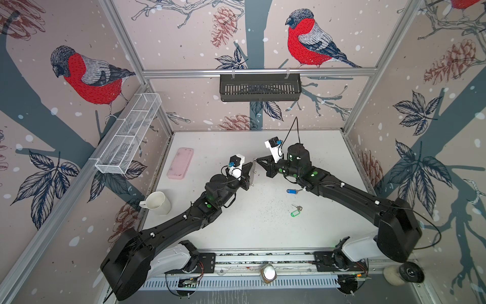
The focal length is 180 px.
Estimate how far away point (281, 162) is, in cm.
69.7
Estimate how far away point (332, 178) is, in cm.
57.6
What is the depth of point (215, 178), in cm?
59.7
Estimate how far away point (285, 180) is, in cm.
72.1
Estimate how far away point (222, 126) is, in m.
1.282
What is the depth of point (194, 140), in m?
1.233
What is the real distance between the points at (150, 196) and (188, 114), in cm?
57.6
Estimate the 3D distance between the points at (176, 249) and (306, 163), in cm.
52.1
